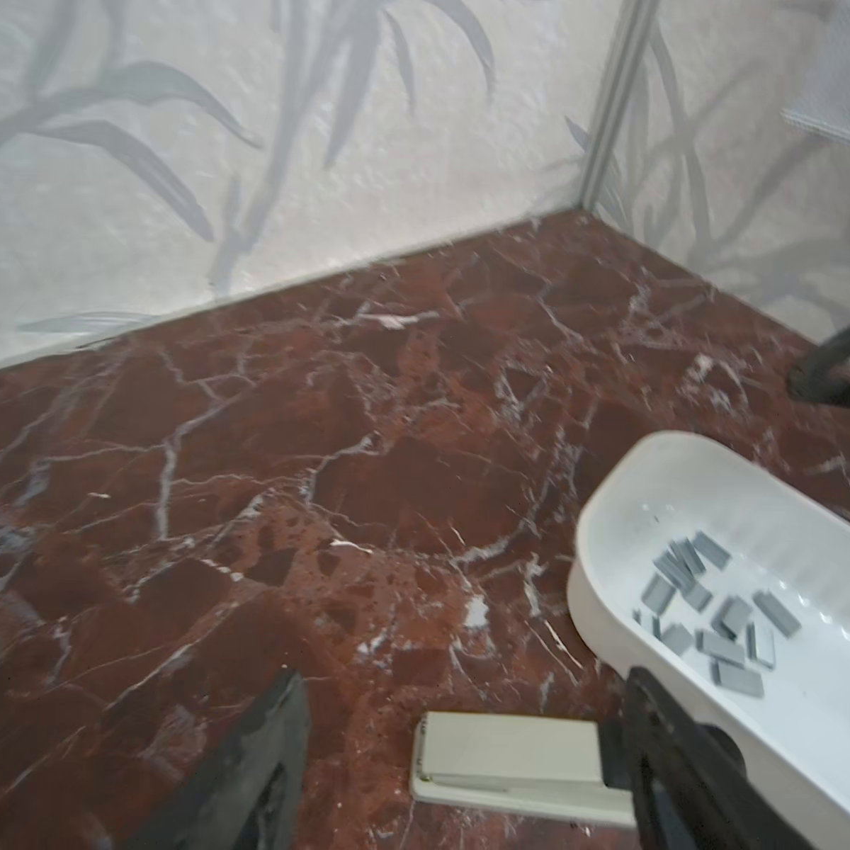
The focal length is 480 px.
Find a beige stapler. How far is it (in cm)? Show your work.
Location: (508, 758)
Edge pixels: (413, 754), (604, 774)
Size in pixels = √((604 − 413)² + (774 − 754)²) = 192 px
True size ≈ 8.7 cm
Depth = focal length × true size ÷ size in pixels = 480 × 8.7 ÷ 192 = 21.8 cm
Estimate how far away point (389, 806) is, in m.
0.232
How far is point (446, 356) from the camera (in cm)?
46.6
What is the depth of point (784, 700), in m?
0.293
